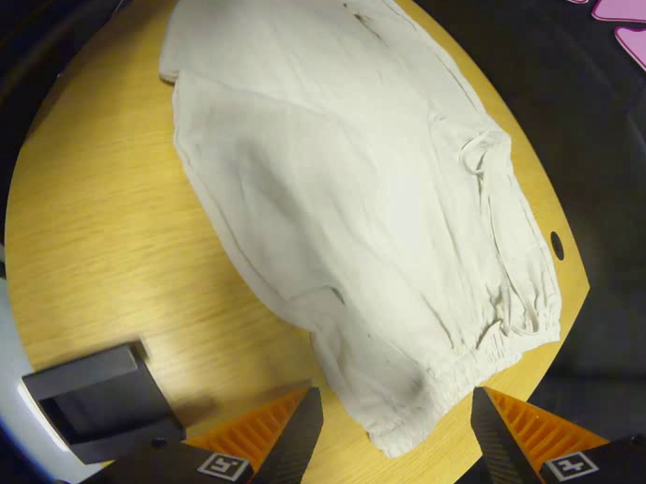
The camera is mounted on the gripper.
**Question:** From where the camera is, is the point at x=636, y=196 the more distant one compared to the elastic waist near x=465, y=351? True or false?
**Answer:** True.

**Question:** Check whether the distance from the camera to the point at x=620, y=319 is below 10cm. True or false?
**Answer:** False.

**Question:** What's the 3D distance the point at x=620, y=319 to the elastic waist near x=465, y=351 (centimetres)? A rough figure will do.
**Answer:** 44cm.

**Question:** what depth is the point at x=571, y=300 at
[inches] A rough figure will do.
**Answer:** 14in.

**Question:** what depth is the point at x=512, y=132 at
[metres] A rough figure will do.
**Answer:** 0.43m.

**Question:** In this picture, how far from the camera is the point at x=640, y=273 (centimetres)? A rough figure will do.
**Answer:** 29cm.

